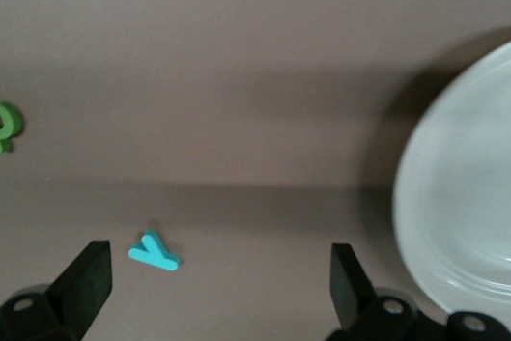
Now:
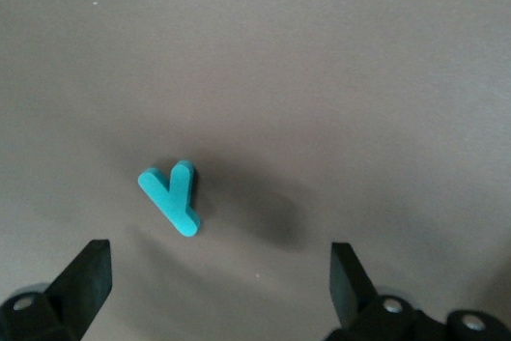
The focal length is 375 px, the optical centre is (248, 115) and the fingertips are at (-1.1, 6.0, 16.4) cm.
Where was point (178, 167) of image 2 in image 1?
[145, 238]
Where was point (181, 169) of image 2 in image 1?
[147, 238]
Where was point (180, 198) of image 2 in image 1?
[157, 253]
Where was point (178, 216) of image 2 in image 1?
[161, 262]
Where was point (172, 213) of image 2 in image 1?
[157, 262]
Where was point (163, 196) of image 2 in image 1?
[146, 256]
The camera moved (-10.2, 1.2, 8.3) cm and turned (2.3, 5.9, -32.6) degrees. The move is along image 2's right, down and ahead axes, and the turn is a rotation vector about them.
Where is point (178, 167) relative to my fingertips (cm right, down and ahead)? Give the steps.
In image 1: (145, 238)
Lens distortion: small
With the camera's turn undone = (145, 238) rotated by (-2.3, -5.9, 32.6) degrees = (45, 169)
Parallax in x = 45 - 178 = -133 px
Pixels from centre = 45 - 248 = -203 px
Depth = (focal length * move right - pixels from centre * move ahead) / parallax = (375 * (-10.2) - (-203) * 8.3) / (-133) = (-3825 - (-1684.9)) / (-133) = -2140.1 / (-133) = 16.1 cm
Right of the camera = (x - centre x) * depth / focal length = (178 - 248) * 16.1 / 375 = -3.0 cm
Down from the camera = (y - centre y) * depth / focal length = (167 - 115) * 16.1 / 375 = 2.2 cm
Offset = (right, down, depth) - fingertips = (-3.0, 2.2, 16.1) - (-1.1, 6.0, 16.4) = (-1.9, -3.8, -0.3) cm
Would closing now pinch that exact spot? no
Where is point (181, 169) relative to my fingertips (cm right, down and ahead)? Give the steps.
In image 1: (147, 238)
Lens distortion: small
With the camera's turn undone = (147, 238) rotated by (-2.3, -5.9, 32.6) degrees = (47, 170)
Parallax in x = 47 - 181 = -134 px
Pixels from centre = 47 - 248 = -201 px
Depth = (focal length * move right - pixels from centre * move ahead) / parallax = (375 * (-10.2) - (-201) * 8.3) / (-134) = (-3825 - (-1668.3)) / (-134) = -2156.7 / (-134) = 16.1 cm
Right of the camera = (x - centre x) * depth / focal length = (181 - 248) * 16.1 / 375 = -2.9 cm
Down from the camera = (y - centre y) * depth / focal length = (169 - 115) * 16.1 / 375 = 2.3 cm
Offset = (right, down, depth) - fingertips = (-2.9, 2.3, 16.1) - (-1.1, 6.0, 16.4) = (-1.8, -3.7, -0.3) cm
Would closing now pinch that exact spot? no
